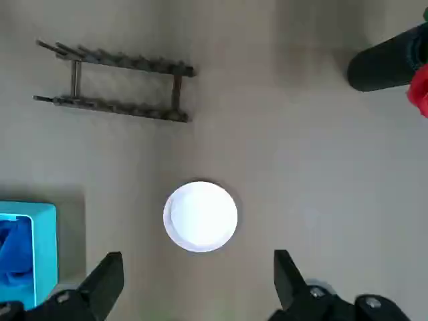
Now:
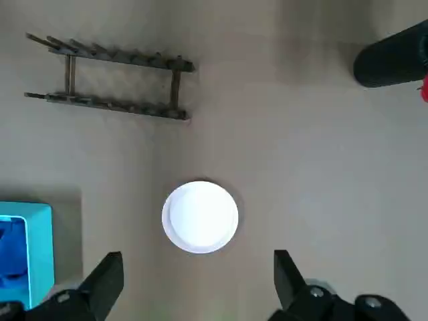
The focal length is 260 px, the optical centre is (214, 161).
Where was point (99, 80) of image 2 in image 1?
[103, 84]
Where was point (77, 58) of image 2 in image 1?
[82, 63]
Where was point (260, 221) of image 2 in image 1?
[259, 220]
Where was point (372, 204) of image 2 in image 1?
[367, 205]
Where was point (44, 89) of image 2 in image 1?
[52, 92]
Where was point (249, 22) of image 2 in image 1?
[248, 29]
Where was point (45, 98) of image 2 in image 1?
[53, 101]
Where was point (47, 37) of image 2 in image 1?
[56, 43]
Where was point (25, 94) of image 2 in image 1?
[35, 97]
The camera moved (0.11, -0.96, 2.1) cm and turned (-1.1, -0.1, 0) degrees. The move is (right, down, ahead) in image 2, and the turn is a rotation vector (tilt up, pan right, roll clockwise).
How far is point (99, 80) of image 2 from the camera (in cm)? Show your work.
Same point in image 1: (103, 84)
Lens distortion: small
With the camera's turn undone = (103, 84) rotated by (1.1, 0.1, 0) degrees = (103, 79)
Shift in x = 103 - 99 = 4 px, too small to triangulate
Estimated depth ≈ 57.7 cm
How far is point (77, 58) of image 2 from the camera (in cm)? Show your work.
Same point in image 1: (82, 63)
Lens distortion: small
With the camera's turn undone = (82, 63) rotated by (1.1, 0.1, 0) degrees = (82, 57)
Shift in x = 82 - 77 = 5 px, too small to triangulate
Estimated depth ≈ 56.8 cm
